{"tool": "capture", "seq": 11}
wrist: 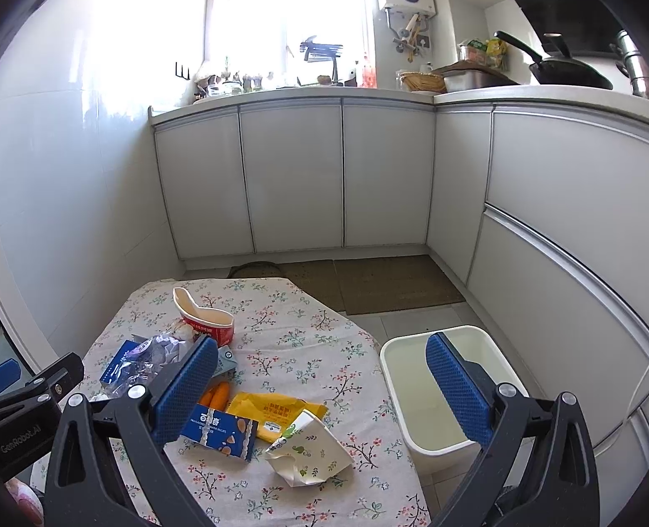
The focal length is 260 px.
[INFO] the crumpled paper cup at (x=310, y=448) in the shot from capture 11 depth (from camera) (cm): 23.2
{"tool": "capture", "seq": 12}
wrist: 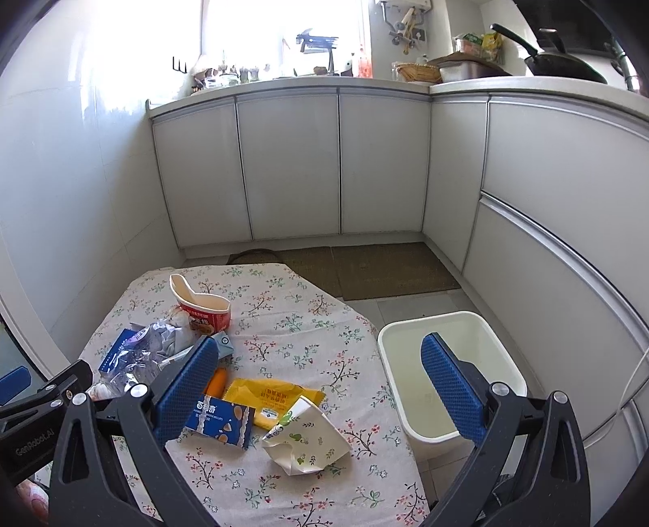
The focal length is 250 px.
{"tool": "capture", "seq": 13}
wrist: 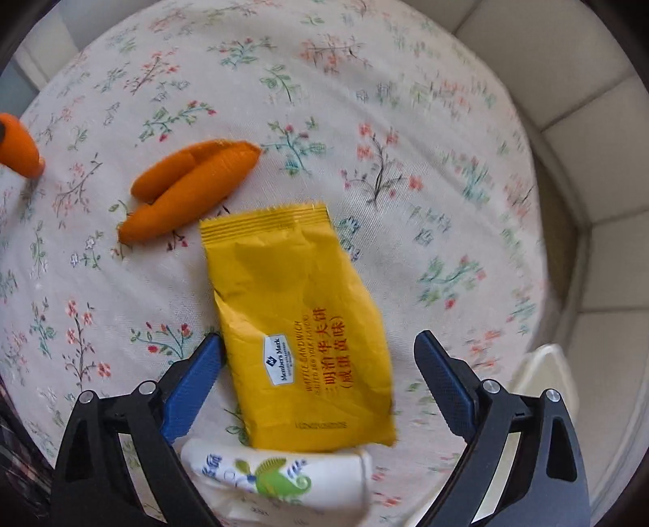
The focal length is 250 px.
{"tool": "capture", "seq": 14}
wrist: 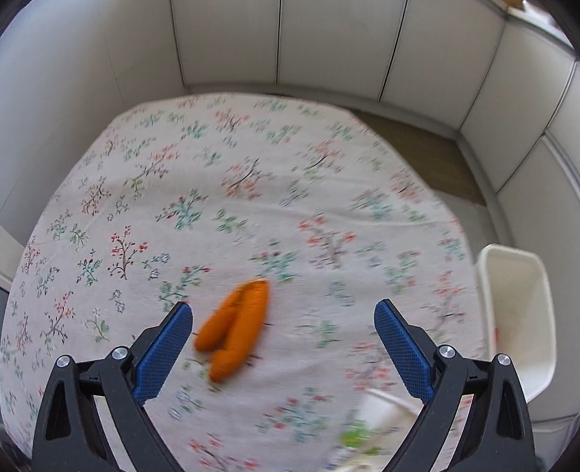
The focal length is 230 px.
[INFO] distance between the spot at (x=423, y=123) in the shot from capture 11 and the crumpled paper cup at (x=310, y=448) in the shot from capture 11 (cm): 111.6
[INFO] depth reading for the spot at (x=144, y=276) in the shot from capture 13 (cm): 10.7
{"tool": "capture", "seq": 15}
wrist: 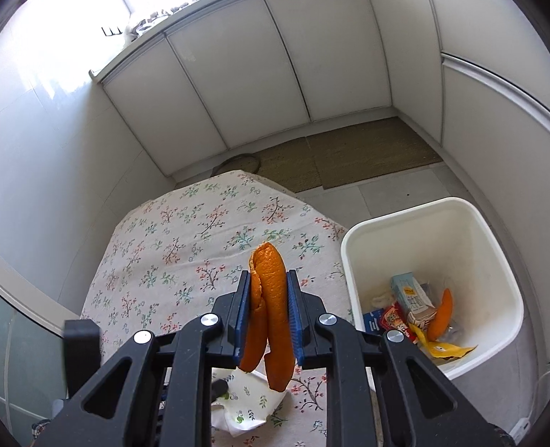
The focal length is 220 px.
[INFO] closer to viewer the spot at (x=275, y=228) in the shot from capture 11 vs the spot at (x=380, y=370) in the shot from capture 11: spot at (x=380, y=370) in the shot from capture 11
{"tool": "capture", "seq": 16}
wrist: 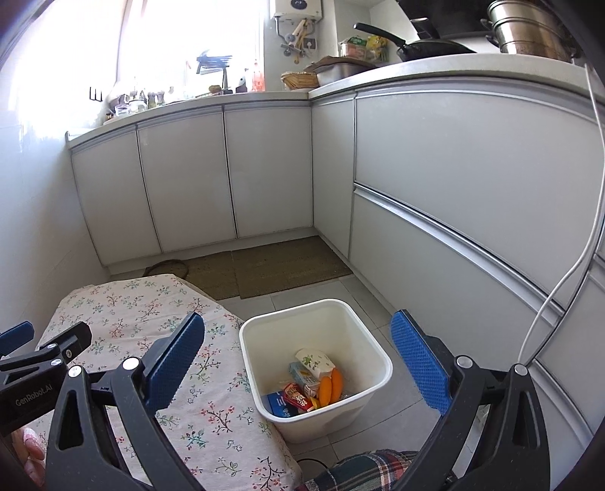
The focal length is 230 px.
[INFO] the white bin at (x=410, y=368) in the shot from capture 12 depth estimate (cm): 47.3
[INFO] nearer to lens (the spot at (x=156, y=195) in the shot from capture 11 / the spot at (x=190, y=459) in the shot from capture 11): spot at (x=190, y=459) in the shot from capture 11
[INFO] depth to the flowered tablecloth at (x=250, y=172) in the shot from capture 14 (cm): 24.0
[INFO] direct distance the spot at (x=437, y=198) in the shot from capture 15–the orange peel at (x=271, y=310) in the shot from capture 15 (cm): 67.9
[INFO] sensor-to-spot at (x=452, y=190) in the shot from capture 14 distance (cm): 65.2
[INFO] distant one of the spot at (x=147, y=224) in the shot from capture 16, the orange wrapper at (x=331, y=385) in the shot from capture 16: spot at (x=147, y=224) in the shot from capture 16
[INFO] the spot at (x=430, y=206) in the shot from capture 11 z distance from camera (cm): 107.8
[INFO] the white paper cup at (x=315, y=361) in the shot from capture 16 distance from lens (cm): 47.2
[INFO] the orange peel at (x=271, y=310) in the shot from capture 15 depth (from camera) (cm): 9.8
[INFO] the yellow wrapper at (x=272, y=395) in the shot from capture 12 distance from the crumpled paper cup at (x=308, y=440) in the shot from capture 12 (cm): 8.8
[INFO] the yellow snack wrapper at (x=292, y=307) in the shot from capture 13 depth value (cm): 10.5
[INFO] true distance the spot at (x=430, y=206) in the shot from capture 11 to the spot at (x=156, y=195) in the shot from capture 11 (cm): 121.4
